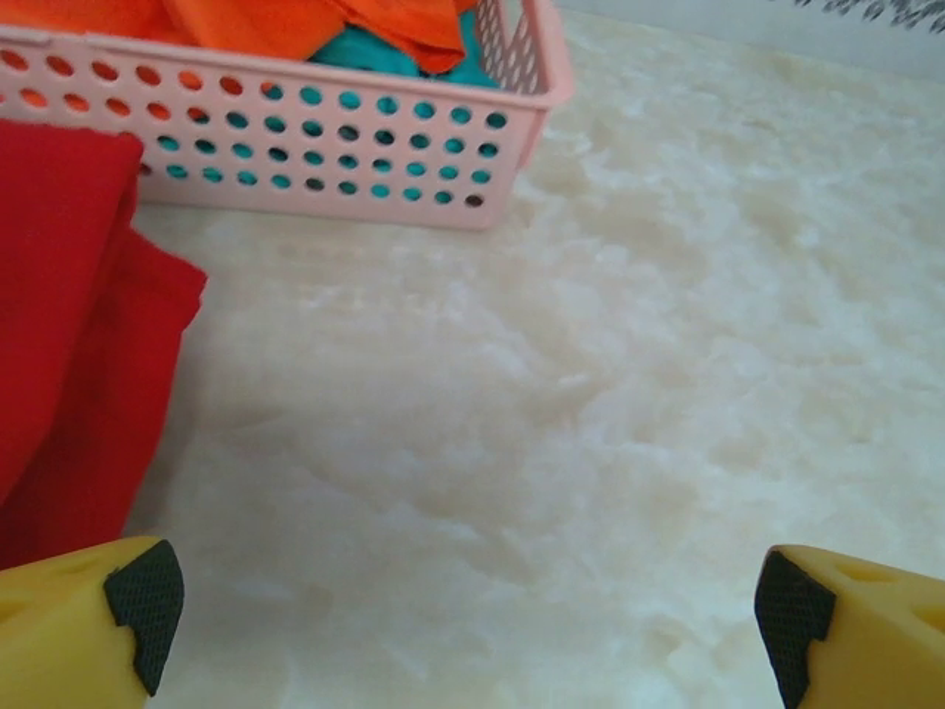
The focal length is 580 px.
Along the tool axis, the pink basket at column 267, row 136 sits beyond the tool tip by 18.2cm.
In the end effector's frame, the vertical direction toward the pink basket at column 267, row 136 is up.
